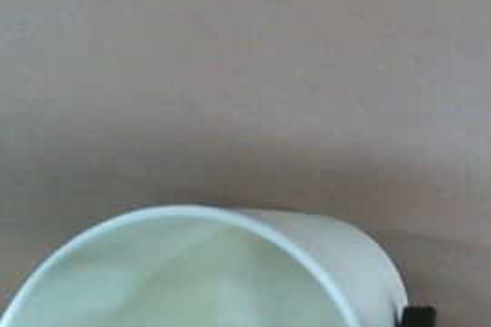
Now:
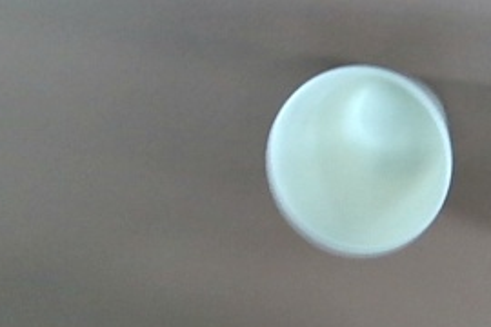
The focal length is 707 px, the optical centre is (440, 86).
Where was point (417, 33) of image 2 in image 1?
[354, 135]
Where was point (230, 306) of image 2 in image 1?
out of view
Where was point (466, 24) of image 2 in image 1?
[432, 123]
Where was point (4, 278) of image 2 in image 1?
out of view
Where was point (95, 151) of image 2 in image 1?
out of view
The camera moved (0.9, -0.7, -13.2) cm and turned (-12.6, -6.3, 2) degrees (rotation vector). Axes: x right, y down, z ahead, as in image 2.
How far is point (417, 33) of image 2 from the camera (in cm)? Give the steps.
Match in image 1: (354, 135)
Lens distortion: small
With the camera's turn undone = (354, 135) rotated by (12.6, 6.3, -2) degrees = (431, -20)
Shift in y = -20 - 33 = -53 px
Pixels from centre = -20 - 86 = -106 px
Depth = (focal length · move down - pixels from centre · move ahead) / shift = (707 · (-0.7) - (-106) · (-13.2)) / (-53) = (-494.9 - 1399.2) / (-53) = -1894.1 / (-53) = 35.7 cm
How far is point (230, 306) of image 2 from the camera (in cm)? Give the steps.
Match in image 1: out of view, so can't triangulate
Depth ≈ 38.5 cm
